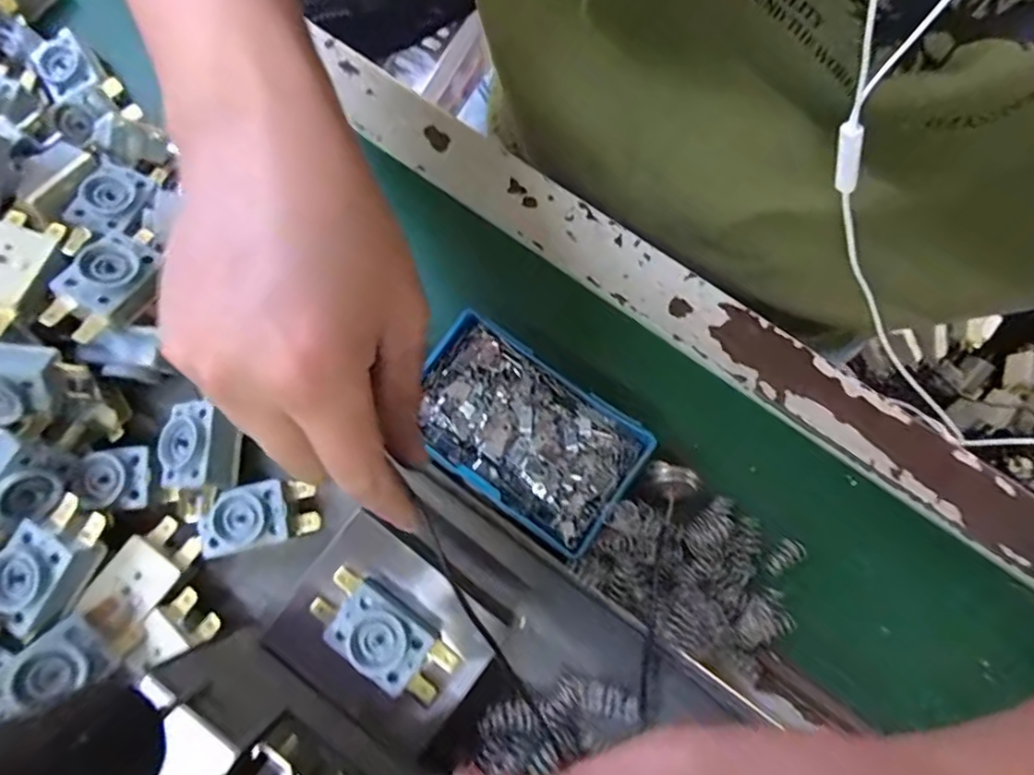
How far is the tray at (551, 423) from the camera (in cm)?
29.5
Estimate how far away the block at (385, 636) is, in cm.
23.7
